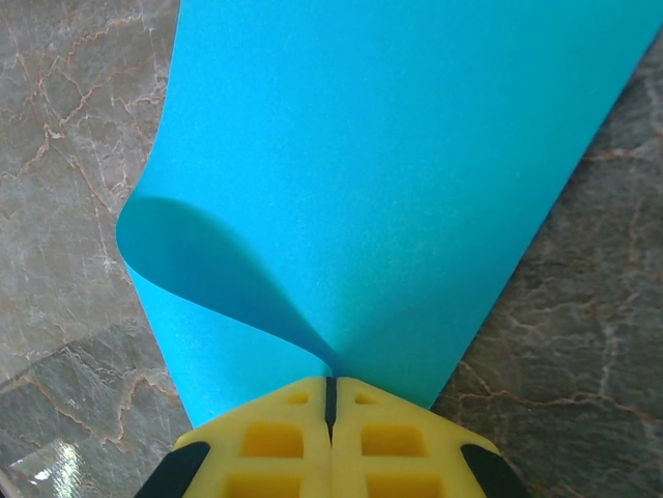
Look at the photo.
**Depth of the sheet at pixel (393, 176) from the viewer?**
7.6 centimeters

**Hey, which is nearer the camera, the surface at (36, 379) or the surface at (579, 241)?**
the surface at (579, 241)

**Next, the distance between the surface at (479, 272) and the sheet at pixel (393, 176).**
2.3 centimeters

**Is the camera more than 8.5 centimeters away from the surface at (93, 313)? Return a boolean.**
true

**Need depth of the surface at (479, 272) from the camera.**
7.1 centimeters

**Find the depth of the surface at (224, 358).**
11.1 centimeters

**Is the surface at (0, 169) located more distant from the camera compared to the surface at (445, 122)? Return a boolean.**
true

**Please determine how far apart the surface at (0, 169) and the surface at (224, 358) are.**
14.6 centimeters

